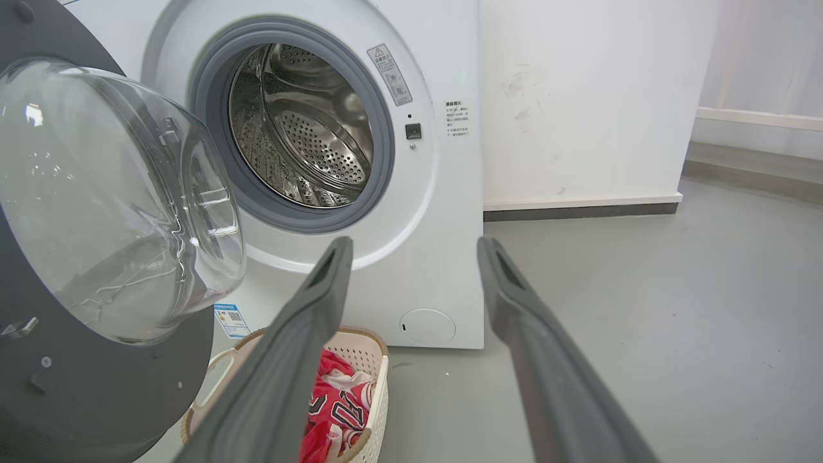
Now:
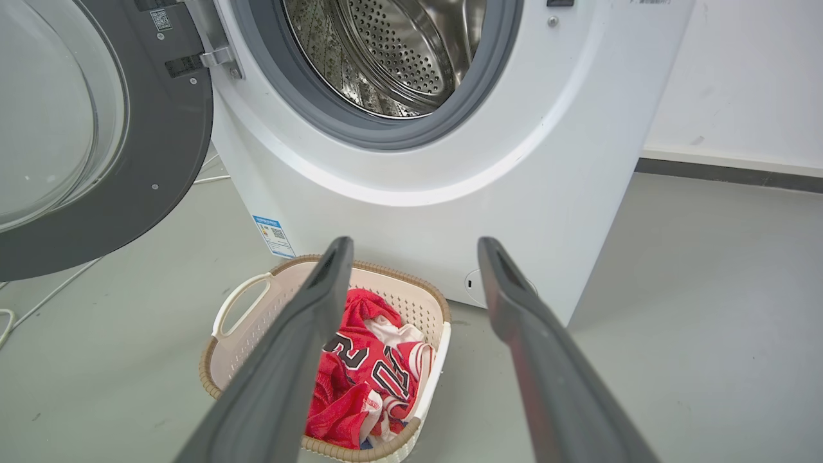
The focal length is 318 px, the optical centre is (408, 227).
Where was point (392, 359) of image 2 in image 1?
[347, 400]
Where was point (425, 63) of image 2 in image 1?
[348, 161]
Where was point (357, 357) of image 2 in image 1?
[318, 404]
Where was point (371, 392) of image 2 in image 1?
[332, 426]
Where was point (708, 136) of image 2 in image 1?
[568, 187]
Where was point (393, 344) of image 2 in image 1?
[347, 389]
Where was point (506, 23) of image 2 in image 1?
[387, 148]
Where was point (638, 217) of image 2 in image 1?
[531, 255]
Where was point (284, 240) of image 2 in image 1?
[241, 322]
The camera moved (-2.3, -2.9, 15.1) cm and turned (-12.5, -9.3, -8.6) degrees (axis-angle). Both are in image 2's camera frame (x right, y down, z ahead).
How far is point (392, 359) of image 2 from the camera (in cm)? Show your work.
Match in image 1: (347, 400)
Lens distortion: small
With the camera's turn undone = (347, 400) rotated by (12.5, 9.3, 8.6) degrees = (385, 310)
Parallax in y = 310 - 359 = -49 px
Pixels from centre = 310 - 227 = 83 px
Depth = (focal length * move down - pixels from centre * move ahead) / parallax = (318 * (-2.9) - 83 * 15.1) / (-49) = (-922.2 - 1253.3) / (-49) = -2175.5 / (-49) = 44.4 cm
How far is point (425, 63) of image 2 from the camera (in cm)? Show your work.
Match in image 1: (348, 161)
Lens distortion: small
With the camera's turn undone = (348, 161) rotated by (12.5, 9.3, 8.6) degrees = (414, 81)
Parallax in y = 81 - 63 = 18 px
Pixels from centre = 81 - 227 = -146 px
Depth = (focal length * move down - pixels from centre * move ahead) / parallax = (318 * (-2.9) - (-146) * 15.1) / 18 = (-922.2 - (-2204.6)) / 18 = 1282.4 / 18 = 71.2 cm
